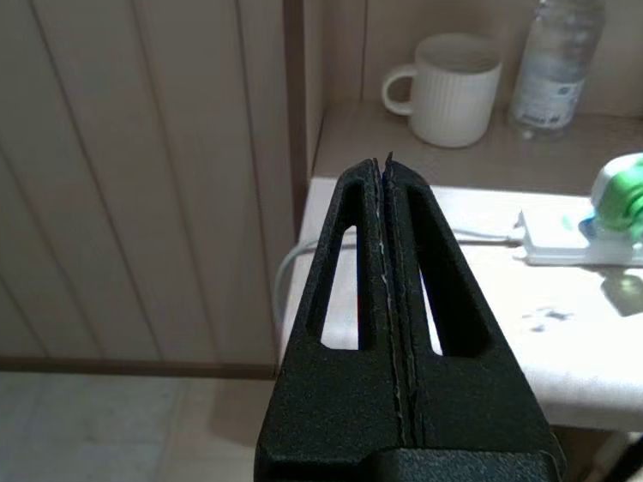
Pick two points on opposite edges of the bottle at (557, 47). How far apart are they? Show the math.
Actual size ~ 6.5 cm
Edges: (528, 39), (591, 58)
Apparent size = sqrt((591 - 528)**2 + (58 - 39)**2) = 66 px
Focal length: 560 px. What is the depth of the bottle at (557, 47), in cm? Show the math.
Depth = focal length * actual size / apparent size = 560 * 6.5 / 66 = 55.2 cm
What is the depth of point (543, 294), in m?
0.47
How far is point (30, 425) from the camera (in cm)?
113.6
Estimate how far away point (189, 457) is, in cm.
108.0
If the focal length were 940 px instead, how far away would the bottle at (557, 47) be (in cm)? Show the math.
Depth = focal length * actual size / apparent size = 940 * 6.5 / 66 = 92.6 cm
